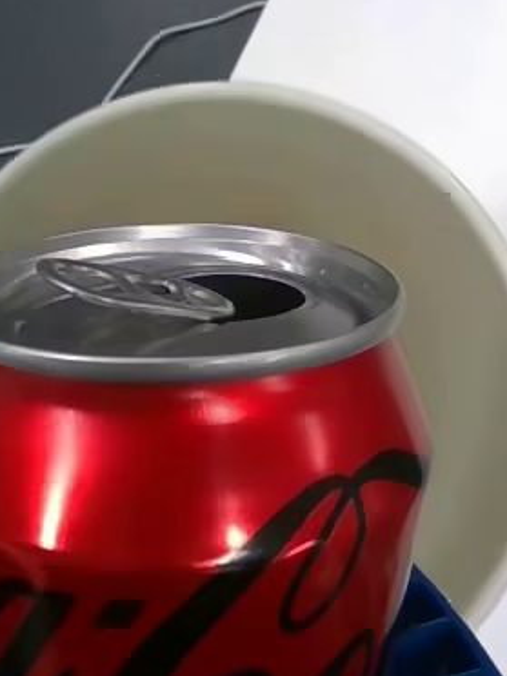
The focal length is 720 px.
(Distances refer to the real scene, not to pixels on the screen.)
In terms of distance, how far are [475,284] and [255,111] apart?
9.5 centimetres

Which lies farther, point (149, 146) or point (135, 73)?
point (135, 73)

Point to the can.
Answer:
(171, 527)

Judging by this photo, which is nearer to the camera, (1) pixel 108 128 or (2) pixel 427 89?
(1) pixel 108 128

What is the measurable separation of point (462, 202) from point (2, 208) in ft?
0.500

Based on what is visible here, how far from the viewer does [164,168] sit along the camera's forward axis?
0.273 metres

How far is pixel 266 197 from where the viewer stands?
0.294 metres

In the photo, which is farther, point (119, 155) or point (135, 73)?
point (135, 73)

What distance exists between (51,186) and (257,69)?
288 mm

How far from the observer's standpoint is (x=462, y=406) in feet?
0.869

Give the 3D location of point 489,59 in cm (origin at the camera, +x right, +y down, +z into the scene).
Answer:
(16.3, -19.3, 50.2)

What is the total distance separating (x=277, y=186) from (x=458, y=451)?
121mm

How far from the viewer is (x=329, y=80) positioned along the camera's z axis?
1.629 ft

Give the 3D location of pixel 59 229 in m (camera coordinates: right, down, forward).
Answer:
(-0.076, -0.042, 0.271)

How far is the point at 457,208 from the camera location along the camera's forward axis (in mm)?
234

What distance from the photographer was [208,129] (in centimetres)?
25.5

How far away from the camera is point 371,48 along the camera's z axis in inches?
19.69

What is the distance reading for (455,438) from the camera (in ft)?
0.878
